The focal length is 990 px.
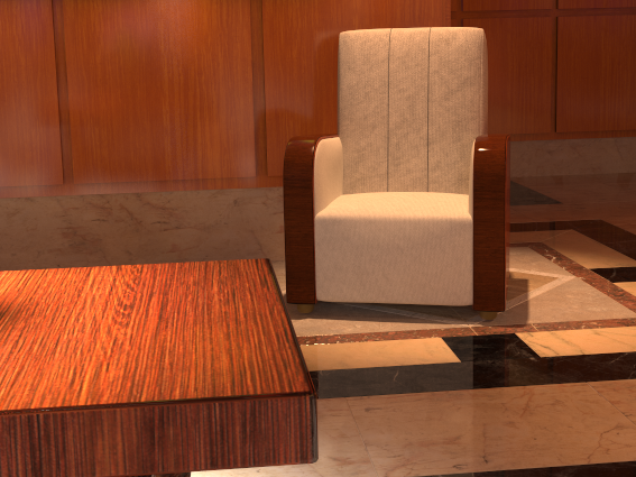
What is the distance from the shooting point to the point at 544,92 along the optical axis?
648cm

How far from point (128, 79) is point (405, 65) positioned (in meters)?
1.17

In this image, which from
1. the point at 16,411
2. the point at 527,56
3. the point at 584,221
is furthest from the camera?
the point at 527,56

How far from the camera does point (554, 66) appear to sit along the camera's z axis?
21.3 ft

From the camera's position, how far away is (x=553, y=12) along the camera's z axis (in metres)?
6.41

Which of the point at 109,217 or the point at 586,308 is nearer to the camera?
the point at 586,308

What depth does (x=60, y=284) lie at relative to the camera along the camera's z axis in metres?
1.66

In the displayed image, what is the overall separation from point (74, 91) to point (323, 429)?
7.07 ft

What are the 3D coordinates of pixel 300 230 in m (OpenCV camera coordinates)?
(-0.06, -0.03, 3.34)

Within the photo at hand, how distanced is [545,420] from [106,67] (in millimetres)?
2394

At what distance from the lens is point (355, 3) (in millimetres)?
4075

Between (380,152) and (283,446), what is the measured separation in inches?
102

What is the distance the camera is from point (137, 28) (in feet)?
13.1

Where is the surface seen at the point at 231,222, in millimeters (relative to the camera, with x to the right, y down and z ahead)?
(-368, -67, 4225)

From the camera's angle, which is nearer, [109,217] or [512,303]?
[512,303]

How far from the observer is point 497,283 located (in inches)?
128

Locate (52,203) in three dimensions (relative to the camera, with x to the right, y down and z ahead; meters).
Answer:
(-1.11, -0.15, 4.12)

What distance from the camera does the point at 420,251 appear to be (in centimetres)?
326

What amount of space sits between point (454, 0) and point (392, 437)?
4460 millimetres

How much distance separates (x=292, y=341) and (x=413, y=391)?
55.3 inches

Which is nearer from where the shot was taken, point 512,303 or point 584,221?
point 512,303

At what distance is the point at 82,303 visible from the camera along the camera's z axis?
60.4 inches

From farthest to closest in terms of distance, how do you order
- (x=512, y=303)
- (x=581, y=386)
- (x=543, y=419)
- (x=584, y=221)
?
(x=584, y=221)
(x=512, y=303)
(x=581, y=386)
(x=543, y=419)
